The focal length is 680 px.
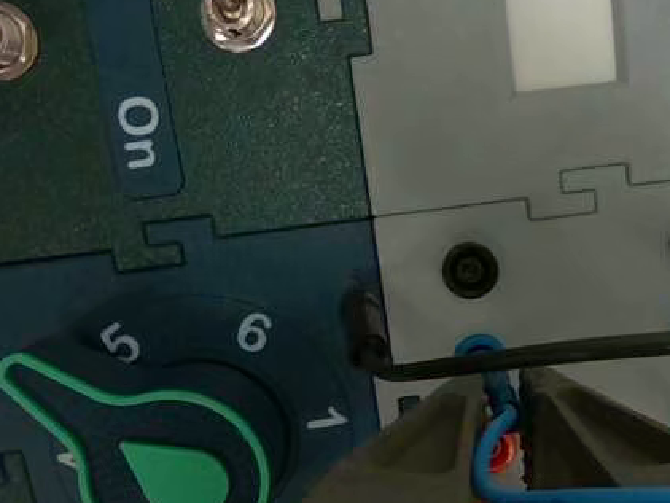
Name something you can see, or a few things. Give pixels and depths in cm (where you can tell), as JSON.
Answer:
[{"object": "green knob", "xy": [151, 468], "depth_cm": 15.5}, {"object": "black wire", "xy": [623, 343]}]

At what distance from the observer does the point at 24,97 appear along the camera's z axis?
0.553 ft

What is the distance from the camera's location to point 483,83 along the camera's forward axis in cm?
15.4

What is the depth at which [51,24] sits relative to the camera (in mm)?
165

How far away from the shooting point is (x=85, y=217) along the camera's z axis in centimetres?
17.1

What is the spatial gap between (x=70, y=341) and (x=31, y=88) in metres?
0.058

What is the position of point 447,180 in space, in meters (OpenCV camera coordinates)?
(0.027, -0.017, 0.158)

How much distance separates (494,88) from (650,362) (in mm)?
78

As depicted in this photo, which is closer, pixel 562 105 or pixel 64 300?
pixel 562 105

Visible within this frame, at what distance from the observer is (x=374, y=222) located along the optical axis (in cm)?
16.2

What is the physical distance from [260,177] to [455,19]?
0.058m

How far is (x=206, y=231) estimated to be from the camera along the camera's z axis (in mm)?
167

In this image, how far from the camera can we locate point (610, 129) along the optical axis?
15.2 centimetres

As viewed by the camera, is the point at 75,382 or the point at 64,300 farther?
the point at 64,300

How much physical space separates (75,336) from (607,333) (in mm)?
129

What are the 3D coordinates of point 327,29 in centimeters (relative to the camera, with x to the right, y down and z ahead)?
(-0.1, -5.0, 15.7)

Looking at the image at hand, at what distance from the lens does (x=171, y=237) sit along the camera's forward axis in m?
0.169
